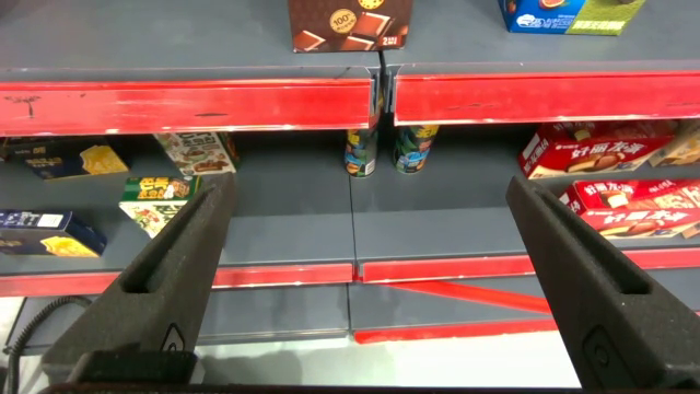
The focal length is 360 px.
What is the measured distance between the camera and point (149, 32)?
29.3 cm

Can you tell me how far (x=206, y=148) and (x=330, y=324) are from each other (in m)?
0.529

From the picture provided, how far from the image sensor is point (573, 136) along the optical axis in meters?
0.573

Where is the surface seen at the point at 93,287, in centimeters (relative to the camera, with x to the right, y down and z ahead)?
(-44.9, 16.3, 62.1)

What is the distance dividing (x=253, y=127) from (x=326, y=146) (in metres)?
0.416

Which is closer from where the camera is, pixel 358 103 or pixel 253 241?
pixel 358 103

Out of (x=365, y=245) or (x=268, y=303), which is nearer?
(x=365, y=245)

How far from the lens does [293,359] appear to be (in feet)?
2.985

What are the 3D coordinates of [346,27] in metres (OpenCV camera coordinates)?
(-0.002, -0.126, 0.270)

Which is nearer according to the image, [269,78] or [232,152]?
[269,78]

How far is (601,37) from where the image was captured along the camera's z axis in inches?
11.73

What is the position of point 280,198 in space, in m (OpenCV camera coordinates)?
(-0.125, 0.007, 0.649)

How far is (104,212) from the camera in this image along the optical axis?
65.1cm

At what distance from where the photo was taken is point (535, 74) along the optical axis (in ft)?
0.917

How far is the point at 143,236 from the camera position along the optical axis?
63.3 centimetres

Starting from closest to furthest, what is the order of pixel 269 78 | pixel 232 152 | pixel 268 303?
1. pixel 269 78
2. pixel 232 152
3. pixel 268 303

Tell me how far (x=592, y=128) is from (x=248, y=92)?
1.864ft

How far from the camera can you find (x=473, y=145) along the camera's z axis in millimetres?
719

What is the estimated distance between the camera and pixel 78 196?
26.24 inches

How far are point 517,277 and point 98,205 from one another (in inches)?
38.48

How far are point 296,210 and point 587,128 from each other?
506 millimetres

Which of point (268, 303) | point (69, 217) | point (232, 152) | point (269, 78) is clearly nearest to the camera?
point (269, 78)

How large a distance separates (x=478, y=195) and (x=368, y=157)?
220mm
